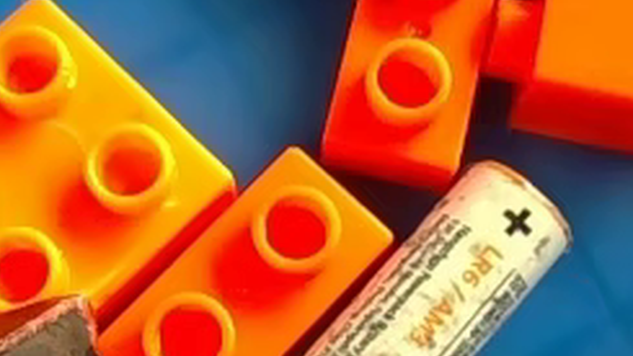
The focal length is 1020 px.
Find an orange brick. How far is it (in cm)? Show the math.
Pixel: (251, 287)
Endpoints: (193, 242), (296, 344)
Size in the image = √((296 − 193)² + (344 − 242)²) = 145 px
Actual size ≈ 1.6 cm
Distance = focal length × actual size ÷ size in the image = 1020 × 1.6 ÷ 145 = 11.3 cm
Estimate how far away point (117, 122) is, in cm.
11.4
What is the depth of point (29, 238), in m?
0.109
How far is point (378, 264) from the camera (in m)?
0.122
